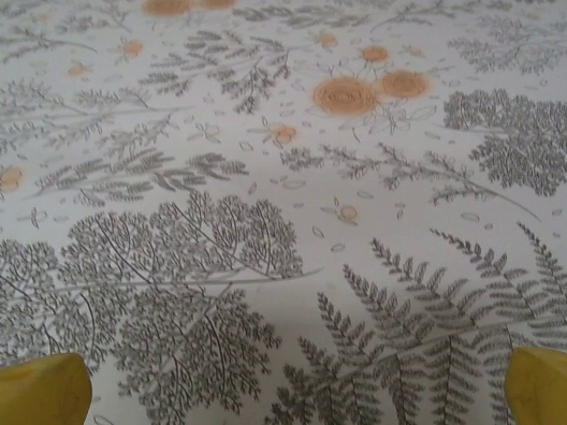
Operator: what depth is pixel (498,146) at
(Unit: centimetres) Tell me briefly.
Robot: The range from the camera to pixel (498,146) is 23 cm.
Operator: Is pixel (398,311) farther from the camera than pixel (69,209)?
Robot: No.
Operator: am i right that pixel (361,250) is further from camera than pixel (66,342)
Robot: Yes.
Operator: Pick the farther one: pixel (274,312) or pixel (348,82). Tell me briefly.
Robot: Comparing pixel (348,82) and pixel (274,312), the more distant object is pixel (348,82).
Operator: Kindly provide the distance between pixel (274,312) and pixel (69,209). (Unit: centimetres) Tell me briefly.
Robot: Pixel (274,312) and pixel (69,209) sit about 12 cm from each other.
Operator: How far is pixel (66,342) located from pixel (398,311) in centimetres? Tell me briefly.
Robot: Straight-line distance, pixel (66,342) to pixel (398,311): 13 cm.
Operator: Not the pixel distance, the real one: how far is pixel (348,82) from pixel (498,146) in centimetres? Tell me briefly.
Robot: Pixel (498,146) lies at a distance from pixel (348,82) of about 10 cm.
